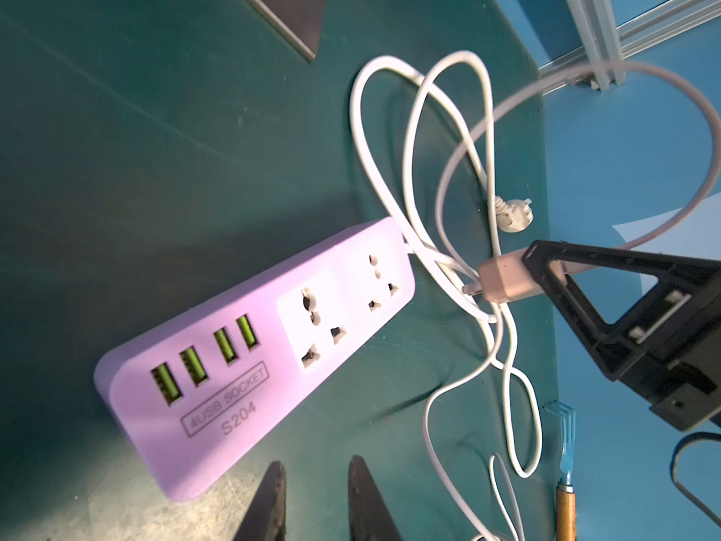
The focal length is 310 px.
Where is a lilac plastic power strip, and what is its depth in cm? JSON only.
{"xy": [264, 353], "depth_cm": 11.7}
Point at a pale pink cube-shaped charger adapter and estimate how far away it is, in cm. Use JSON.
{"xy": [506, 280], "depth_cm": 21.3}
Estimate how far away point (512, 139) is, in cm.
40.4
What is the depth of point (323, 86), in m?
0.183
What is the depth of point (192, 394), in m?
0.100
